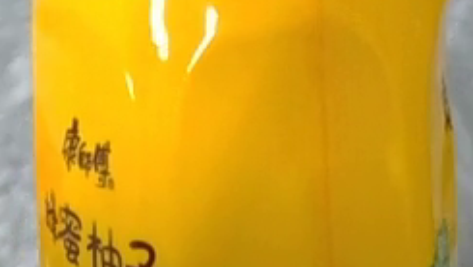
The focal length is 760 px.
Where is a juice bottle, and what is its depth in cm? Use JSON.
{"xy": [246, 246], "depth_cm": 7.7}
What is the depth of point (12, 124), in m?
0.364
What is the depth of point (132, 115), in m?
0.076
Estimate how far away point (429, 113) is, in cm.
8.3
